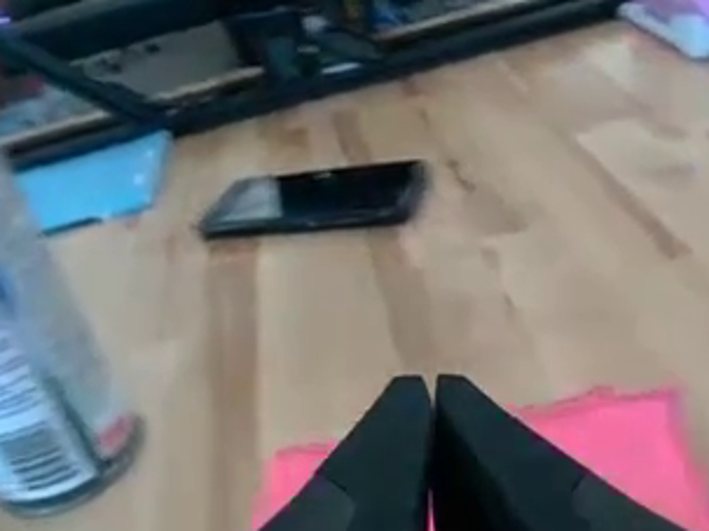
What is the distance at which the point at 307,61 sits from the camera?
0.733 meters

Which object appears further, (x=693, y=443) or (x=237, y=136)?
(x=237, y=136)

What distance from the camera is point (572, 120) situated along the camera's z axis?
55.4 centimetres

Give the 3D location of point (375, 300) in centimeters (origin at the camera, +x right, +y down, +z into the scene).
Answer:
(1.1, 1.9, 40.8)

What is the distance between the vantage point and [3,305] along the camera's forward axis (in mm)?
279

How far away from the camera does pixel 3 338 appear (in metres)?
0.283

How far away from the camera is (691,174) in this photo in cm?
44.4

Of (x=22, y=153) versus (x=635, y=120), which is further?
(x=22, y=153)

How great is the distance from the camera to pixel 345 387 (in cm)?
35.2

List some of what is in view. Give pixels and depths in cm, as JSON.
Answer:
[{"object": "cloth", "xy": [625, 459], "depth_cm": 27.6}]

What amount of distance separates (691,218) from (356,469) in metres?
0.378

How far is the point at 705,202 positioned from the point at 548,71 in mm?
276

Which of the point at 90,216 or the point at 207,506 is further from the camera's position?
the point at 90,216

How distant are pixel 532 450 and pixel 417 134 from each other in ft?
1.745

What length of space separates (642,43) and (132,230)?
454mm

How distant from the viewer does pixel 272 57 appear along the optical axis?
2.350 feet

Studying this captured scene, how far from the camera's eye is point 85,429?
1.048 feet

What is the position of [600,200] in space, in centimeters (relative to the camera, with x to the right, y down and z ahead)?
(14.1, -3.8, 44.1)
